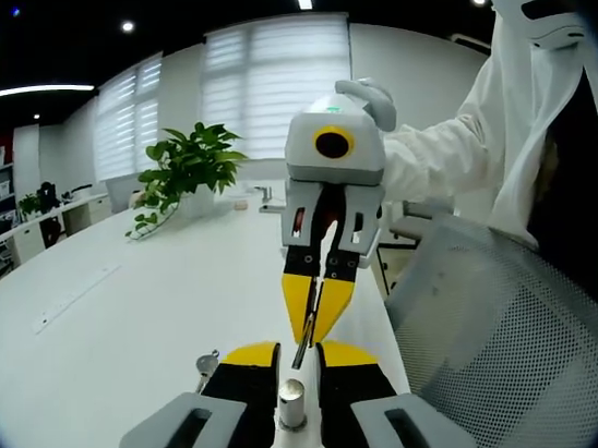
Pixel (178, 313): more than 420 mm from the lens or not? No.
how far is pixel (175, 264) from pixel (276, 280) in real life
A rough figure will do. Approximately 237 mm.
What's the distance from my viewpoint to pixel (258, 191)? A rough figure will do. Approximately 1353 mm.
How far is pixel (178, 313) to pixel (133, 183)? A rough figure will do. Approximately 1545 mm.
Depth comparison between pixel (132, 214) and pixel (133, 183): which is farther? Pixel (133, 183).
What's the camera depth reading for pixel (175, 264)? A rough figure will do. Approximately 449 mm.
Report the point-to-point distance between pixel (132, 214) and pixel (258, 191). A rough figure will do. Approximately 732 mm.
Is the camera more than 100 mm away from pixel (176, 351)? Yes.
